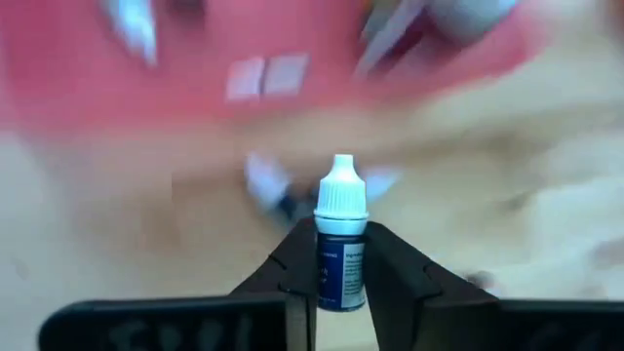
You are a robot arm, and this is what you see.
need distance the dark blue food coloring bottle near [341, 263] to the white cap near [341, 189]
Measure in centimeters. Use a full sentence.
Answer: The dark blue food coloring bottle near [341, 263] and the white cap near [341, 189] are 2.1 centimetres apart.
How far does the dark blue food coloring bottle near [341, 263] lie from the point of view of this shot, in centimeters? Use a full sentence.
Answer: From the lens, the dark blue food coloring bottle near [341, 263] is about 8.8 centimetres away.
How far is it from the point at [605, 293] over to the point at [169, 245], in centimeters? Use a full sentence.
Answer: Measured in 3D, the distance from the point at [605, 293] to the point at [169, 245] is 28.2 centimetres.
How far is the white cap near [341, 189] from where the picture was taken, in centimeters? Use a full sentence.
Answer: From the lens, the white cap near [341, 189] is about 9.3 centimetres away.
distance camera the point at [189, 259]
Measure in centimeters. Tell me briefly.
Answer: The point at [189, 259] is at a depth of 15.8 centimetres.
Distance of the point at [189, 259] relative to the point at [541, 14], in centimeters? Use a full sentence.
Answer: The estimated distance from the point at [189, 259] to the point at [541, 14] is 27.5 centimetres.
